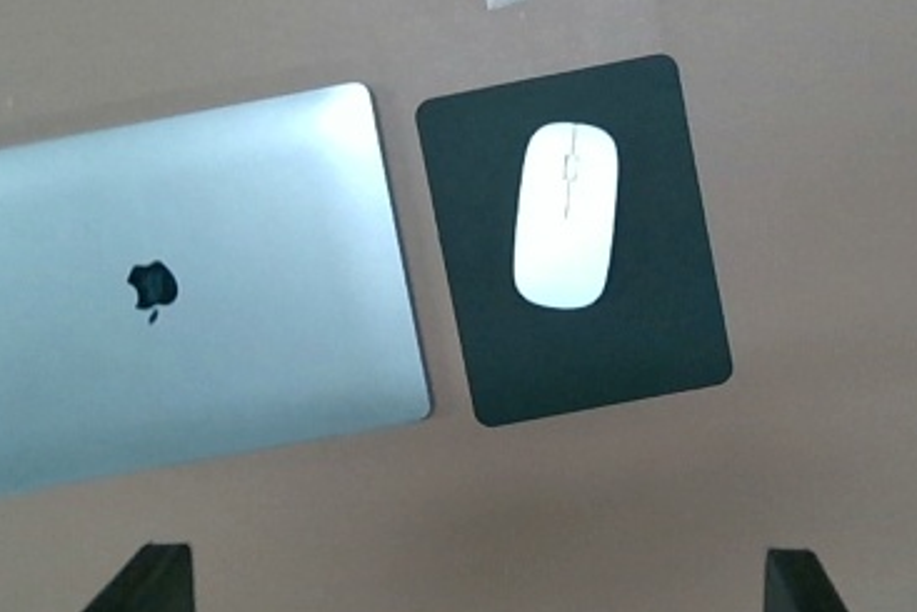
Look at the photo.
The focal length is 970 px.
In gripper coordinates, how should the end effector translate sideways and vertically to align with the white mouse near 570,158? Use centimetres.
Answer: right by 2.7 centimetres, up by 5.3 centimetres
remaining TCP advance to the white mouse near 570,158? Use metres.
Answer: approximately 0.428 metres
